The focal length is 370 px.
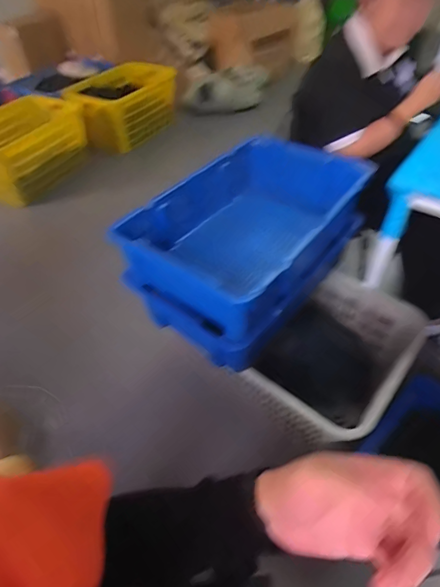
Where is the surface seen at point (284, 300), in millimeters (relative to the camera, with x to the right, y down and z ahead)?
(163, 18, 928)

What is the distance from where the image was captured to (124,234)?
0.962 m

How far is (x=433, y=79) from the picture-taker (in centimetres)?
111.1

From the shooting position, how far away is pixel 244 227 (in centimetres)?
118.0

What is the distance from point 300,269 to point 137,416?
106.0 centimetres

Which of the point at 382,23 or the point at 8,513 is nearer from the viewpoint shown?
the point at 8,513

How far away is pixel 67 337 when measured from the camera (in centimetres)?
141.7

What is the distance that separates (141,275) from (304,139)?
92.9cm

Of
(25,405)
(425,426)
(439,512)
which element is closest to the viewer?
(439,512)

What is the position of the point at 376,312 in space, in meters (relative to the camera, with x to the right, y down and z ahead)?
(0.527, 0.063, 1.236)

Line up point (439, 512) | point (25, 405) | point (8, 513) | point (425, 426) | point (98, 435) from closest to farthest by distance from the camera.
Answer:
point (8, 513)
point (439, 512)
point (425, 426)
point (25, 405)
point (98, 435)

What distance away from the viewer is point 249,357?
3.092 ft

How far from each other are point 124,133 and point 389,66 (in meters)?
1.959

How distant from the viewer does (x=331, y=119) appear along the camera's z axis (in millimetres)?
1399

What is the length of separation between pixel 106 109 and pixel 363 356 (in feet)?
7.710

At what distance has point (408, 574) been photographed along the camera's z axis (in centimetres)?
24.5

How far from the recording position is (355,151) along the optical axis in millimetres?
1176

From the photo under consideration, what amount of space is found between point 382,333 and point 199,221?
2.344 feet

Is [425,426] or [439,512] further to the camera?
[425,426]

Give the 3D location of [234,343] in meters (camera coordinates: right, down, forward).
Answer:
(0.035, 0.124, 0.906)

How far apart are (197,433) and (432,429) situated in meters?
0.966

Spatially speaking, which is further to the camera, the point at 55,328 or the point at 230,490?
the point at 55,328

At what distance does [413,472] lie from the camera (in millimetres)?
279
